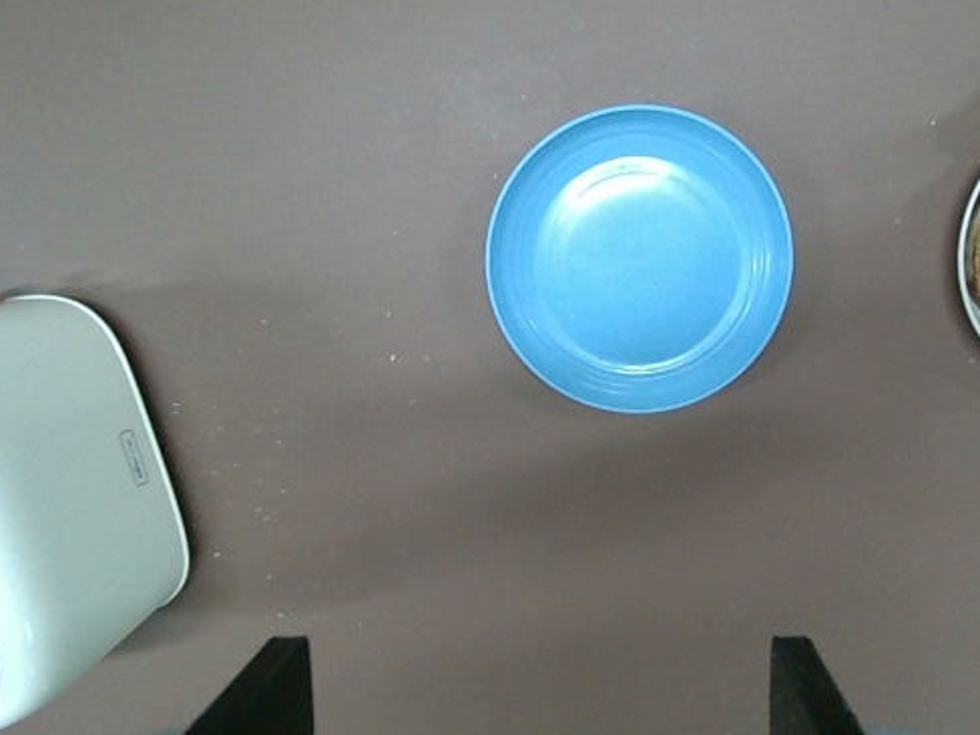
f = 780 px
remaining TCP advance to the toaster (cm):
26
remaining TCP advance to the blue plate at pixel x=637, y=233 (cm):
36
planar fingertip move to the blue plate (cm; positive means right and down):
+4, -11
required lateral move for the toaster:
left
